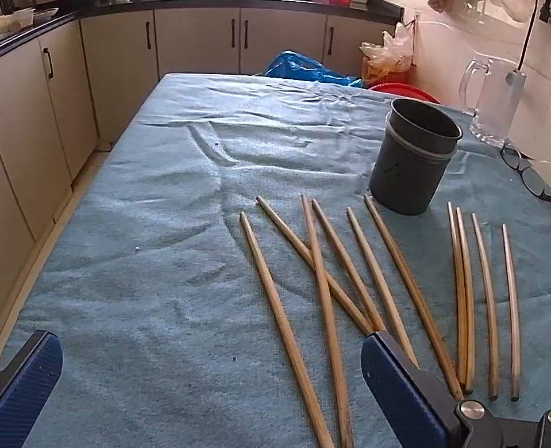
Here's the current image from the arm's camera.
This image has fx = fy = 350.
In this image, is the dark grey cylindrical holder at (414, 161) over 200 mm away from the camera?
Yes
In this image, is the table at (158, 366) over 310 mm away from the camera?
No
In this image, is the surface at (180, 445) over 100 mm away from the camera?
Yes
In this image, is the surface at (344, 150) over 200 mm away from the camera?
Yes
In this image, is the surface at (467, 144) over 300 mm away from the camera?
Yes
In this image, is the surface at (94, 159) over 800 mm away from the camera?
Yes
